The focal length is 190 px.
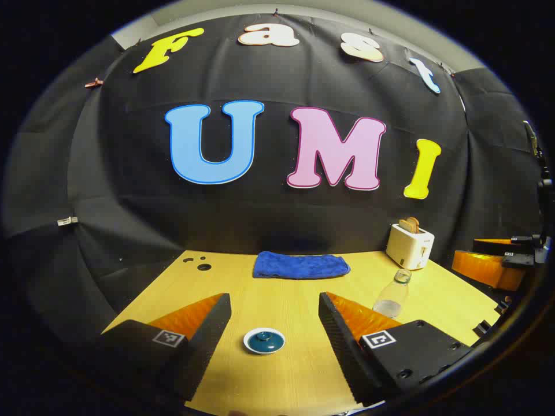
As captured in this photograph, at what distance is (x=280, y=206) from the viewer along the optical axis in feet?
2.077

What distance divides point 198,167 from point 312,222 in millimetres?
450

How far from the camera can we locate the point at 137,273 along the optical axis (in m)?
0.631

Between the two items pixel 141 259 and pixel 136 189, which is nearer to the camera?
pixel 136 189

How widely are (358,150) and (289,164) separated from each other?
0.243 m

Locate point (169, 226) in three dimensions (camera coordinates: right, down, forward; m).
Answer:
(-0.433, 0.083, 0.651)

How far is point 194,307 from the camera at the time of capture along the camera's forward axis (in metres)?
0.110

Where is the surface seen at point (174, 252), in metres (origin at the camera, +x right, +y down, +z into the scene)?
(-0.460, 0.225, 0.713)

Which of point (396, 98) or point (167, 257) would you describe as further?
point (167, 257)

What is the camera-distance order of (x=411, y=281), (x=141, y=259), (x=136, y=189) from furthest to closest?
(x=141, y=259) > (x=136, y=189) > (x=411, y=281)

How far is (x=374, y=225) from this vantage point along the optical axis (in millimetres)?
676

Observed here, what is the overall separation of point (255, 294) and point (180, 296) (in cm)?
23.2

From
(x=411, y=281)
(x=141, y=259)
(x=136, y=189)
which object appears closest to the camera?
(x=411, y=281)

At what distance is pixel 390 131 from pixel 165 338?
79.2cm

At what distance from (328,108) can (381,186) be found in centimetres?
36.8

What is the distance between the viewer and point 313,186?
606 mm

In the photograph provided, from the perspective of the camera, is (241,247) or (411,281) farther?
(241,247)

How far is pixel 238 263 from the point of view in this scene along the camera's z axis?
0.693 meters

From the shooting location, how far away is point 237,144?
1.780 feet

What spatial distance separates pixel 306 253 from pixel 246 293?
31.4 centimetres

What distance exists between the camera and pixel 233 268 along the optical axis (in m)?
0.644

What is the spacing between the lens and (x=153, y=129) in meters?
0.491

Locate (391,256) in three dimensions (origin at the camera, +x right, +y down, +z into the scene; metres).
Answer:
(0.490, 0.229, 0.662)
